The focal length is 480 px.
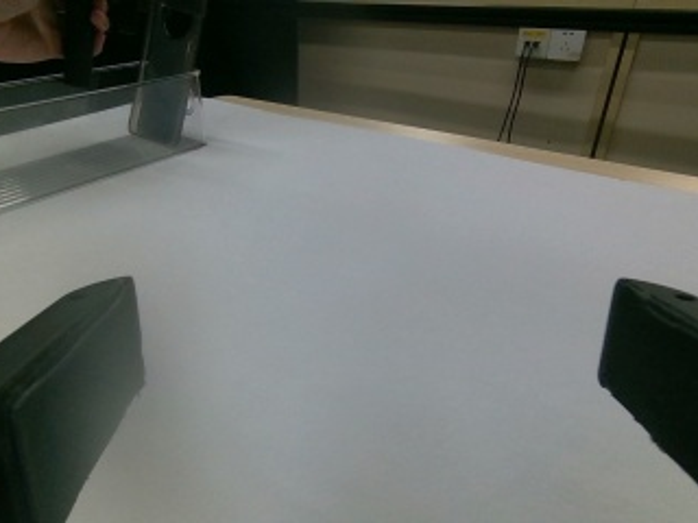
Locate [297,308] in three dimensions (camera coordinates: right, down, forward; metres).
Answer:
(-0.027, 0.025, 0.250)

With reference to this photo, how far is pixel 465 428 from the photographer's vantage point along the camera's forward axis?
0.185m

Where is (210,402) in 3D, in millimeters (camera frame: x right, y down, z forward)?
(-58, 59, 195)

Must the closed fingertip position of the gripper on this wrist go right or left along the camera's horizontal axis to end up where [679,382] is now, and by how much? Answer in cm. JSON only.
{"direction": "right", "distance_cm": 4.9}

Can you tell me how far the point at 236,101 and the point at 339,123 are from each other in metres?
0.190

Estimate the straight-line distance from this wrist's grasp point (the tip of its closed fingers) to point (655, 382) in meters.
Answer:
0.059

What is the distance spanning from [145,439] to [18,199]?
280 millimetres

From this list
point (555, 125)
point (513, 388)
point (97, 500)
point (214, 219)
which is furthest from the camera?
point (555, 125)

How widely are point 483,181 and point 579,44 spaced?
1145 millimetres

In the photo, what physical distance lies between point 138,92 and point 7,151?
115mm

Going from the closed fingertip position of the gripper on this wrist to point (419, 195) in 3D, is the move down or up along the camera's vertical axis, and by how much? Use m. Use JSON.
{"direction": "up", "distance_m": 0.058}

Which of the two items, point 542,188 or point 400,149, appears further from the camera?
point 400,149

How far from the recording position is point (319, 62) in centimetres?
172.5

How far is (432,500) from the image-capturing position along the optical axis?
0.523ft

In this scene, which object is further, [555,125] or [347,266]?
[555,125]

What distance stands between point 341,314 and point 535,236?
0.493ft

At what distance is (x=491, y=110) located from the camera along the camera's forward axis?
58.95 inches

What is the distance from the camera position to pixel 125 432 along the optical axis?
181 mm

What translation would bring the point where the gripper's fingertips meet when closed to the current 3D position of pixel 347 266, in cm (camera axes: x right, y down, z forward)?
(-0.4, -0.3, 17.1)

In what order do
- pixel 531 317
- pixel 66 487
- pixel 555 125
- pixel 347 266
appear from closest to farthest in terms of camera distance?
pixel 66 487 < pixel 531 317 < pixel 347 266 < pixel 555 125

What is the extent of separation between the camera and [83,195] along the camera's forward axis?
0.374 meters

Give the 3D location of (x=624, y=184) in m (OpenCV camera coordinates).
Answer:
(0.222, -0.063, 0.391)

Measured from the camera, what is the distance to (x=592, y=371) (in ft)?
0.691

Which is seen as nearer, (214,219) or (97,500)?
(97,500)

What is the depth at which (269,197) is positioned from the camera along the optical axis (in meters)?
0.371

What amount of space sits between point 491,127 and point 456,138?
1.072 m

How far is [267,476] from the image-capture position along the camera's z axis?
0.166 m
